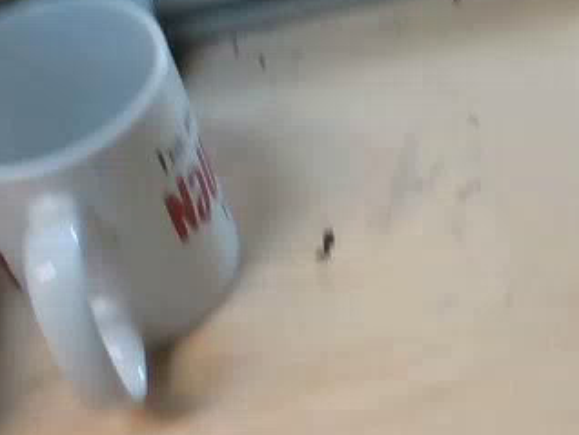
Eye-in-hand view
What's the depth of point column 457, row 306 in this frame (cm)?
Point column 457, row 306 sits about 36.8 cm away.
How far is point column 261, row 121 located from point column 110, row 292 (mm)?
Approximately 123 mm.
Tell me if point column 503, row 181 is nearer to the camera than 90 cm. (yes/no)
Yes.
